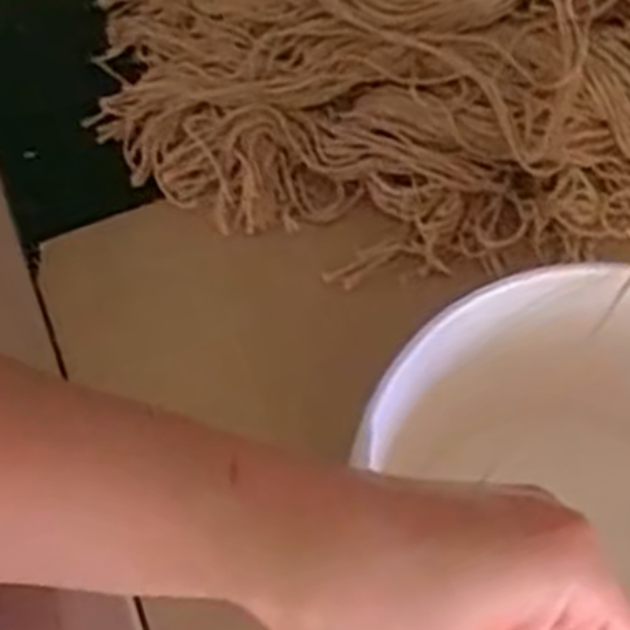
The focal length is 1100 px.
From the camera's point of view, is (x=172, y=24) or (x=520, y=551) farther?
(x=172, y=24)

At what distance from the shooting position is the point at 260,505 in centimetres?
26.6

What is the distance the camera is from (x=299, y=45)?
478 mm

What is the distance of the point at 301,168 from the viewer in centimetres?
48.7

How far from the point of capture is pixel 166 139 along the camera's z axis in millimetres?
500

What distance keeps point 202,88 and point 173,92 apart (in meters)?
0.017

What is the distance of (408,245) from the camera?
48.0cm

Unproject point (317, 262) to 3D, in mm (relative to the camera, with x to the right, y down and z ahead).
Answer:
(1, -23, 488)

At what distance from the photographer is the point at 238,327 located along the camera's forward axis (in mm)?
496

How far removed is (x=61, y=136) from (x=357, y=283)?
0.531ft

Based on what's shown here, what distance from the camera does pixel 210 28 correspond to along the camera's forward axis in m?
0.490

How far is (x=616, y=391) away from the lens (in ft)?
1.207

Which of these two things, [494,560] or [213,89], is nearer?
[494,560]

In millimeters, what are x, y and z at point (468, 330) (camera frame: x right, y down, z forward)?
(49, 5, 346)

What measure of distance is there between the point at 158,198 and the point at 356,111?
100 millimetres

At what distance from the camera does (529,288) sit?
1.124 ft

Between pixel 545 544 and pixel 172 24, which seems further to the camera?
pixel 172 24

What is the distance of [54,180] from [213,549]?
0.300m

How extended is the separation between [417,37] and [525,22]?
0.047m

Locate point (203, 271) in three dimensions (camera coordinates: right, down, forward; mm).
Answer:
(-50, -20, 497)

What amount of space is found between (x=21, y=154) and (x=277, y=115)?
13.1 centimetres
